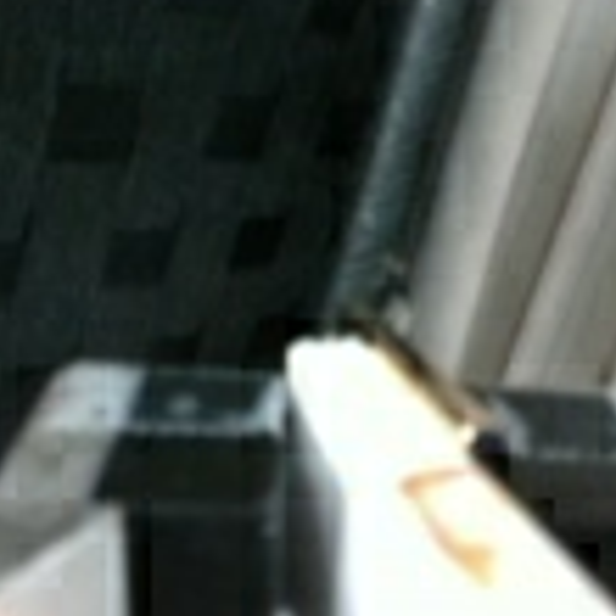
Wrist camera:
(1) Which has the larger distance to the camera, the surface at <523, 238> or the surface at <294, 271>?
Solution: the surface at <294, 271>
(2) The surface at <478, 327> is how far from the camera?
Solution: 40.2 centimetres
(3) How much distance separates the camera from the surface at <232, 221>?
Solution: 39.8 centimetres
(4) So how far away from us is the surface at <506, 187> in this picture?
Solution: 38.9 centimetres
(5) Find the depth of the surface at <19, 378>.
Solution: 35.5 centimetres
